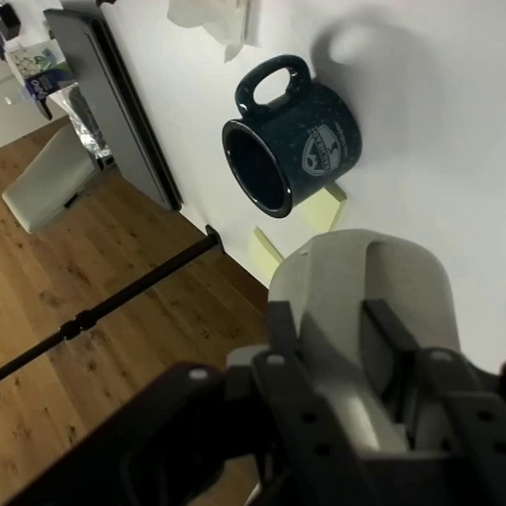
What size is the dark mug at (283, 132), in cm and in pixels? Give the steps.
Actual size ≈ 11.9 cm
Opposite edges: (244, 77), (322, 186)
Size in pixels = √((322 - 244)² + (186 - 77)²) = 134 px
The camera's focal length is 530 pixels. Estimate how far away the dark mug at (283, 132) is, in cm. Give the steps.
Distance = focal length · actual size / size in pixels = 530 · 11.9 / 134 = 47.1 cm
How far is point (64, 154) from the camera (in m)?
1.925
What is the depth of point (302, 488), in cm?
7.9
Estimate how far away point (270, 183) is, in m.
0.514
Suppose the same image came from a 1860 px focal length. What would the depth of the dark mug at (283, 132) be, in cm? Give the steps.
Distance = focal length · actual size / size in pixels = 1860 · 11.9 / 134 = 165.2 cm
